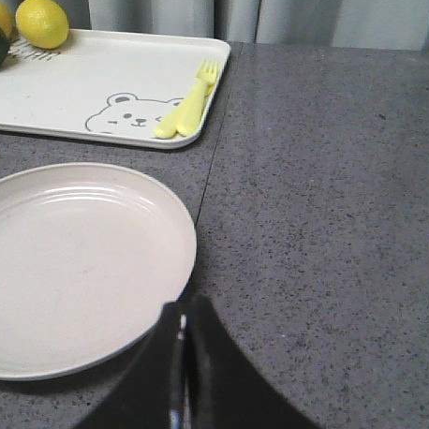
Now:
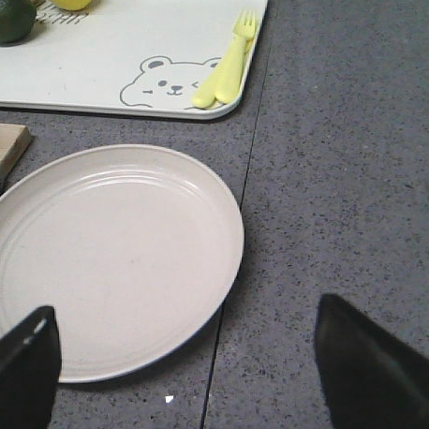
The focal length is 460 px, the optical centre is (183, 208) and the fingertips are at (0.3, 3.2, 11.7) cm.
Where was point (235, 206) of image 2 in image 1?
[190, 222]
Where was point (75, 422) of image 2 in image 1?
[14, 425]
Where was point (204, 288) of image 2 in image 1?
[155, 297]
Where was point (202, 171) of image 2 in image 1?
[160, 190]
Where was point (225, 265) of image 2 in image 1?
[176, 277]
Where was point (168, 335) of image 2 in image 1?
[115, 340]
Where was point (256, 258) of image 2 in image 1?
[208, 273]
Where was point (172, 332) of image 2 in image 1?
[120, 337]
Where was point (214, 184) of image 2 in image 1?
[171, 202]
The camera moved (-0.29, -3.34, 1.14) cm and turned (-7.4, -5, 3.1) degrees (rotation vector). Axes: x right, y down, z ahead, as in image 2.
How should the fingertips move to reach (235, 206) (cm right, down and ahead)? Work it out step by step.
In image 1: (190, 222)
Lens distortion: small
With the camera's turn undone = (190, 222) rotated by (7.4, 5, -3.1) degrees = (230, 161)
Parallax in y = 161 − 206 = -45 px
Pixels from centre = 161 − 208 = -47 px
Depth = (focal length × move down − pixels from centre × move ahead) / parallax = (460 × (-3.34) − (-47) × 1.14) / (-45) = (-1536.4 − (-53.58)) / (-45) = -1482.82 / (-45) = 33.0 cm
Right of the camera = (x − centre x) × depth / focal length = (235 − 183) × 33.0 / 460 = 3.7 cm
Down from the camera = (y − centre y) × depth / focal length = (206 − 208) × 33.0 / 460 = -0.1 cm
Offset = (right, down, depth) − fingertips = (3.7, -0.1, 33.0) − (0.3, 3.2, 11.7) = (3.4, -3.3, 21.3) cm
Between the fingers? no
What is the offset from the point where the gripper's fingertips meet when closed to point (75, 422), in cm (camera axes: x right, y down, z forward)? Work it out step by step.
In image 1: (14, 425)
Lens distortion: small
With the camera's turn undone = (14, 425) rotated by (7.4, 5, -3.1) degrees = (75, 359)
Parallax in y = 359 − 422 = -63 px
Pixels from centre = 359 − 208 = 151 px
Depth = (focal length × move down − pixels from centre × move ahead) / parallax = (460 × (-3.34) − 151 × 1.14) / (-63) = (-1536.4 − 172.14) / (-63) = -1708.54 / (-63) = 27.1 cm
Right of the camera = (x − centre x) × depth / focal length = (75 − 183) × 27.1 / 460 = -6.4 cm
Down from the camera = (y − centre y) × depth / focal length = (422 − 208) × 27.1 / 460 = 12.6 cm
Offset = (right, down, depth) − fingertips = (-6.4, 12.6, 27.1) − (0.3, 3.2, 11.7) = (-6.7, 9.4, 15.4) cm
Between the fingers? no
